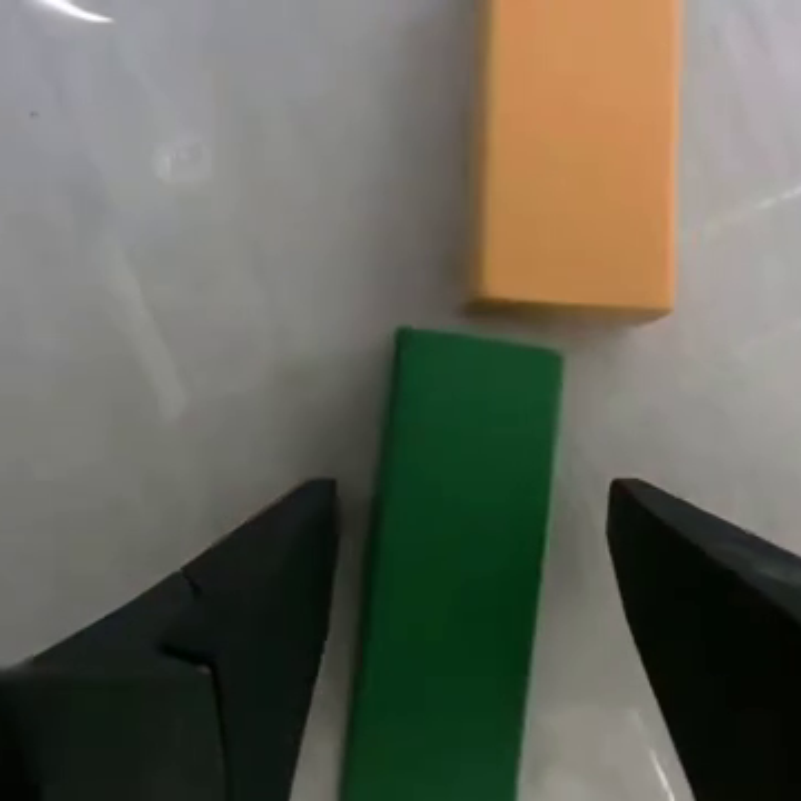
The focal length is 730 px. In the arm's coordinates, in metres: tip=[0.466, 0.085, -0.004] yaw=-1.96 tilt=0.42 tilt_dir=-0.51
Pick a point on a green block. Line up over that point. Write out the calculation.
Green block: at (459, 535)
Where the gripper would land: (489, 516)
Error right in the picture: about -0.007 m
Error up in the picture: about -0.001 m
Picture right, in the arm's axes = (cos(yaw), sin(yaw)) = (cos(-1.96), sin(-1.96)) = (-0.379, -0.925)
Picture up, in the arm's axes = (-sin(yaw), cos(yaw)) = (0.925, -0.379)
Move = error right * picture right + error up * picture up = -0.007 * (-0.379, -0.925) + (-0.001) * (0.925, -0.379) = (0.002, 0.007) m
Target = tip + move = (0.466, 0.085) + (0.002, 0.007) = (0.468, 0.092) m
Distance to move = sqrt(0.002^2 + 0.007^2) = 0.007 m
Lined up before the move (within 0.02 m)? 0.007 < 0.02, so yes
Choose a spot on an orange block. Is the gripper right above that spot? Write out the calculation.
Orange block: at (579, 152)
Where the gripper would land: (489, 516)
Error right in the picture: about 0.010 m
Error up in the picture: about 0.049 m
Picture right, in the arm's axes = (cos(yaw), sin(yaw)) = (cos(-1.96), sin(-1.96)) = (-0.379, -0.925)
Picture up, in the arm's axes = (-sin(yaw), cos(yaw)) = (0.925, -0.379)
Move = error right * picture right + error up * picture up = 0.010 * (-0.379, -0.925) + 0.049 * (0.925, -0.379) = (0.042, -0.028) m
Target = tip + move = (0.466, 0.085) + (0.042, -0.028) = (0.508, 0.057) m
Distance to move = sqrt(0.042^2 + (-0.028)^2) = 0.050 m
Lined up (within 0.02 m)? 0.050 >= 0.02, so no
